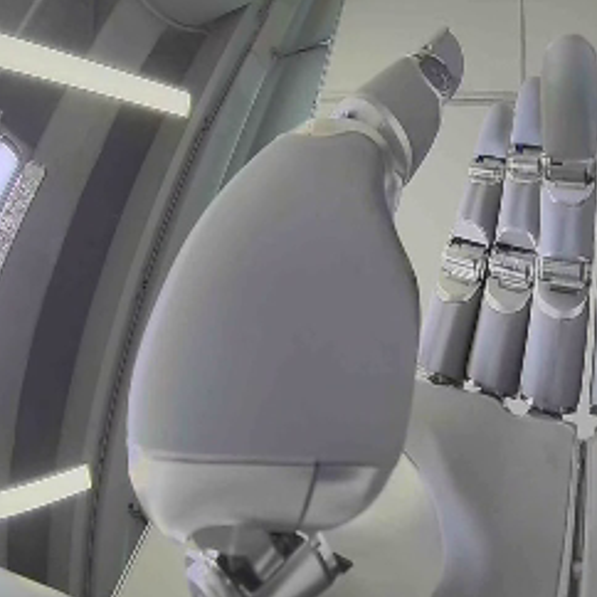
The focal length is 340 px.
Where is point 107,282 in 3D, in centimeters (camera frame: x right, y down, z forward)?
(-95.5, -1.7, 161.3)

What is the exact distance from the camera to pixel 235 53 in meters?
1.978

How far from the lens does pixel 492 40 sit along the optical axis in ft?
3.201

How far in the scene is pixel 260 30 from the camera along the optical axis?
2.022 meters

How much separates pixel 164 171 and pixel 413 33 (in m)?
1.346

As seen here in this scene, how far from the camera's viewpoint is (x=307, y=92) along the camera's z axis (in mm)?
1912

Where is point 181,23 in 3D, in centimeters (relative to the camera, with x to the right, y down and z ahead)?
(-89.7, -140.3, 195.5)

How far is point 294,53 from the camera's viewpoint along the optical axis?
2.065m

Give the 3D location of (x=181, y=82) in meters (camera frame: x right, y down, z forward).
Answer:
(-0.846, -1.081, 2.042)

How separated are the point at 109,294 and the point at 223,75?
1231 millimetres

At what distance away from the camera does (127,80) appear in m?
1.296

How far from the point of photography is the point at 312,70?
193.6 centimetres

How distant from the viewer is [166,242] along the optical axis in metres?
1.738

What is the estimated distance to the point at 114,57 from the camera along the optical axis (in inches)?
66.72

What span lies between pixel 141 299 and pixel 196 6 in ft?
4.658

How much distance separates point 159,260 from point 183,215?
244 millimetres
